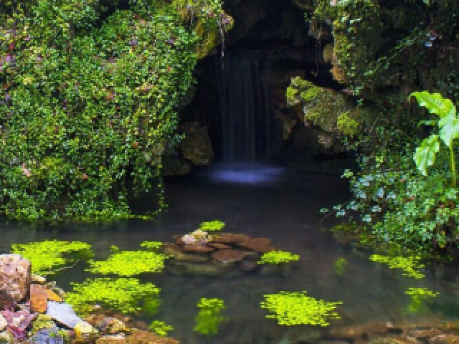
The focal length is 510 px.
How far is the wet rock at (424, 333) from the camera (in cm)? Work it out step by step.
Edge pixels: (409, 334), (442, 332)
Real size ≈ 36.5 cm
Size in pixels = sqrt((442 - 409)^2 + (334 - 332)^2) = 33 px
Distance = focal length * real size / size in pixels = 510 * 36.5 / 33 = 564.1 cm
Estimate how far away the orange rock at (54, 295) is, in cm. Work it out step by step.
Edge pixels: (45, 289), (62, 301)
Real size ≈ 24.2 cm
Size in pixels = sqrt((62 - 45)^2 + (301 - 289)^2) = 21 px
Distance = focal length * real size / size in pixels = 510 * 24.2 / 21 = 587.7 cm
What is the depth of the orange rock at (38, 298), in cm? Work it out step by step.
Edge pixels: (38, 284), (38, 313)
Real size ≈ 31.3 cm
Size in pixels = 313 - 284 = 29 px
Distance = focal length * real size / size in pixels = 510 * 31.3 / 29 = 550.4 cm
